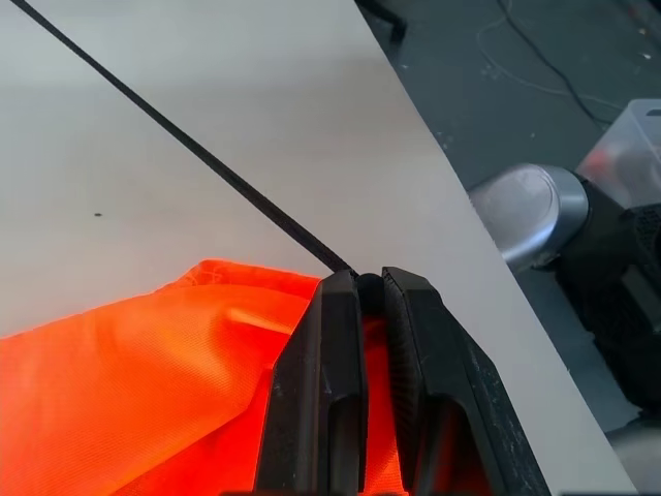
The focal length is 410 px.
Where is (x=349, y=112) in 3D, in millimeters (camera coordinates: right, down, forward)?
(10, -73, 214)

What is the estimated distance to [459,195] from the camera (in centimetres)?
19.7

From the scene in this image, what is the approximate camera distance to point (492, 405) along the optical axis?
0.061 metres

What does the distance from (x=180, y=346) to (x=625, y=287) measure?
0.301 metres

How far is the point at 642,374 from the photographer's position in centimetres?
28.0

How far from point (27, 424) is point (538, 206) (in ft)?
1.182

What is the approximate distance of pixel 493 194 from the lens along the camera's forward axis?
37.5 cm

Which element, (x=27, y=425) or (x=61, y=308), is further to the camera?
(x=61, y=308)

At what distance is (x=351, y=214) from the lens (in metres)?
0.177

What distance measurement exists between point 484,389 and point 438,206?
0.450 feet

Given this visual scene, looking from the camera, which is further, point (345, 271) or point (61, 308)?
point (61, 308)

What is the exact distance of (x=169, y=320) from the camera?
118 mm

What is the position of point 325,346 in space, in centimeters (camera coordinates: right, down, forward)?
(-0.1, 1.6, 6.8)

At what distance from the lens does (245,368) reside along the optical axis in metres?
0.110

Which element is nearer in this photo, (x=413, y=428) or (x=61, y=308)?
(x=413, y=428)

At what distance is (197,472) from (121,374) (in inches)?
1.40

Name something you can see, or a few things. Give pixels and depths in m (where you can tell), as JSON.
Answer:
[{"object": "black cord", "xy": [207, 161]}, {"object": "orange fabric", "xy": [124, 394], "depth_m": 0.115}]

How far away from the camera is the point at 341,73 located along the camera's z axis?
0.754 ft
